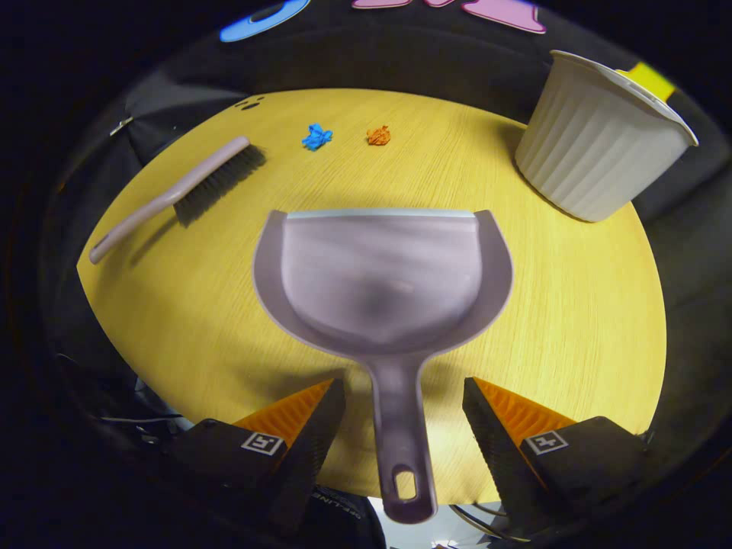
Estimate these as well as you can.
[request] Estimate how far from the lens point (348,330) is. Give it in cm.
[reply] 18.5 centimeters
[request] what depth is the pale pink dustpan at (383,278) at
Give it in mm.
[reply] 201 millimeters
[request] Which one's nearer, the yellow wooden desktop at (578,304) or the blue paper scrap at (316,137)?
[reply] the yellow wooden desktop
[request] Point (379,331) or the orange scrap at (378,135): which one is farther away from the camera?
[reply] the orange scrap at (378,135)
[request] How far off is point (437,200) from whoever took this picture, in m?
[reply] 0.245 meters
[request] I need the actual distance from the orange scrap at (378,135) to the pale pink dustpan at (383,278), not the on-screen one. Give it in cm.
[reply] 24.2 centimeters
